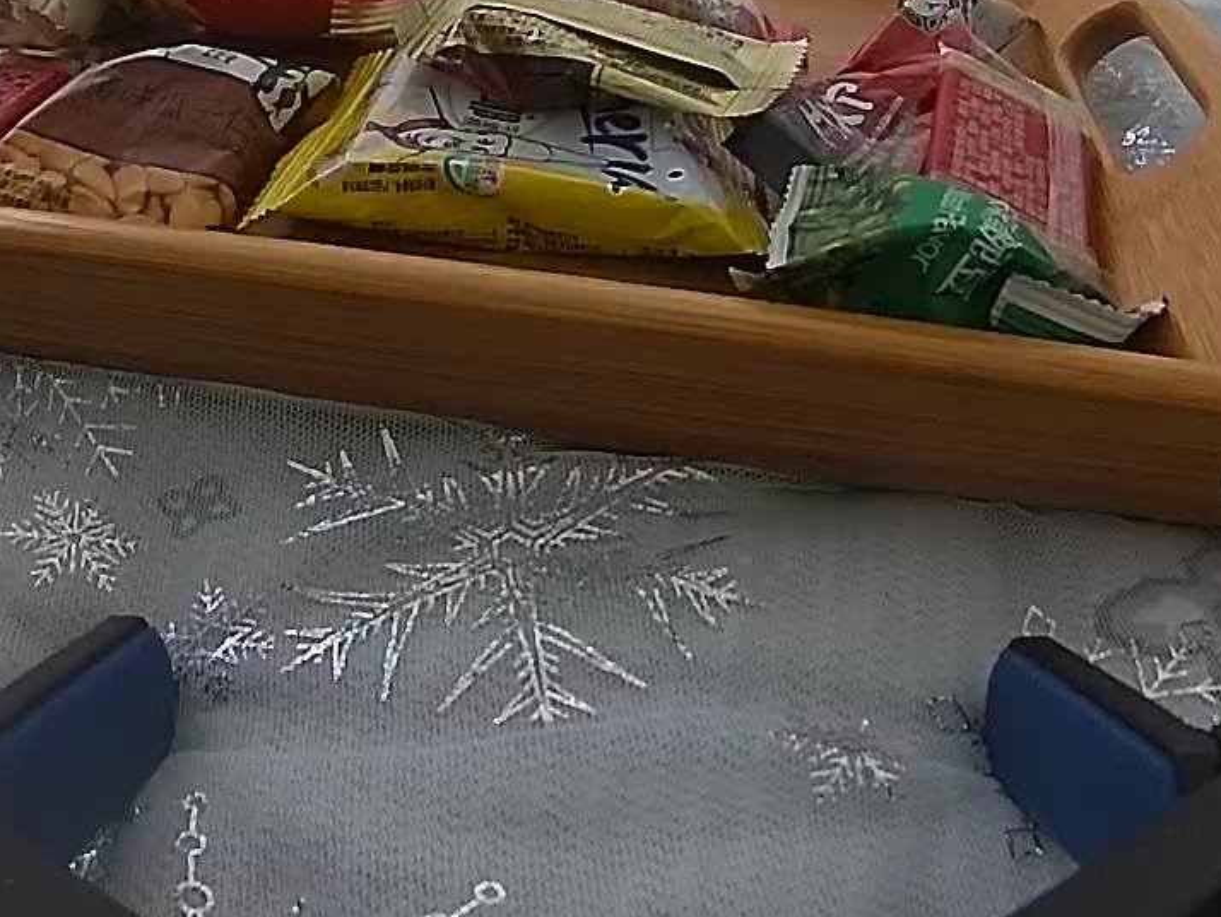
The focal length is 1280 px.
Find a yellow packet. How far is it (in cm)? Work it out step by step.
Position in the image: (412, 149)
Edges: (304, 138), (747, 179)
Size in pixels = √((747 − 304)² + (179 − 138)²) = 445 px
True size ≈ 7.9 cm
Distance from the camera = focal length × true size ÷ size in pixels = 1280 × 7.9 ÷ 445 = 22.7 cm
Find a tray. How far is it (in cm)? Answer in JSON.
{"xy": [1209, 428], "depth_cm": 16.5}
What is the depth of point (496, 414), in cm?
18.2
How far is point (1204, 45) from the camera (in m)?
0.25
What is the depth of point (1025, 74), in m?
0.30
